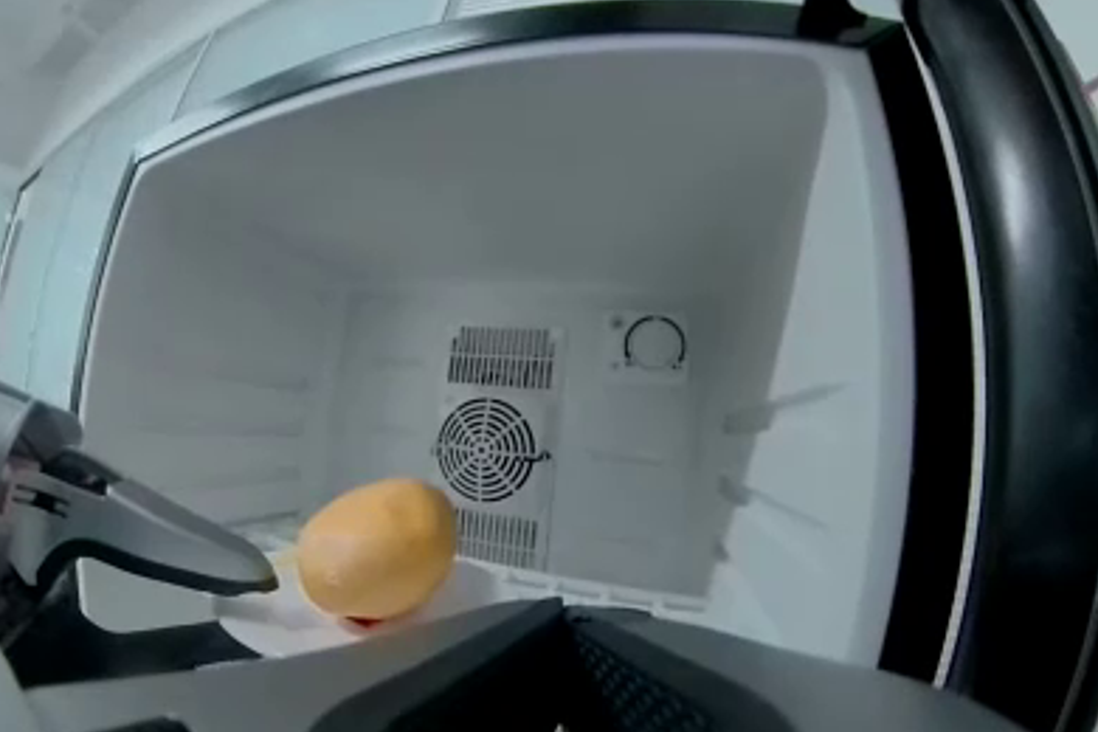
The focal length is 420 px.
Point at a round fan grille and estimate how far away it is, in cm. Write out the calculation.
Position in the image: (488, 449)
Edges: (448, 413), (522, 486)
Apparent size = sqrt((522 - 448)^2 + (486 - 413)^2) = 104 px
Physical size ≈ 8.2 cm
Distance from the camera = focal length * physical size / apparent size = 420 * 8.2 / 104 = 33.1 cm
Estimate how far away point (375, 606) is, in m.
0.158
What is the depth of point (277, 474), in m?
0.305
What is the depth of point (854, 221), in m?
0.102
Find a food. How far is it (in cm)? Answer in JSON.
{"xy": [373, 544], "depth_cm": 16.0}
